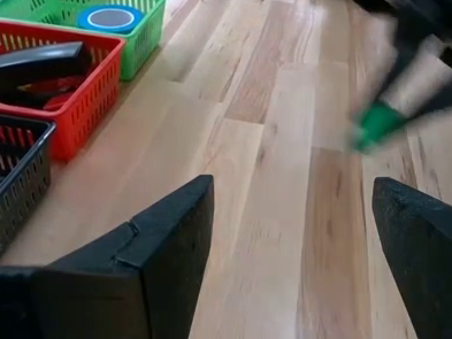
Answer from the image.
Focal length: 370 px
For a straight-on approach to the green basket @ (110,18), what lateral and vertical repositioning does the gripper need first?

16.1 cm to the left and 4.0 cm up to line up with the green basket @ (110,18).

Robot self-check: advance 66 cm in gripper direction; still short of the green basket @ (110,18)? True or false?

False

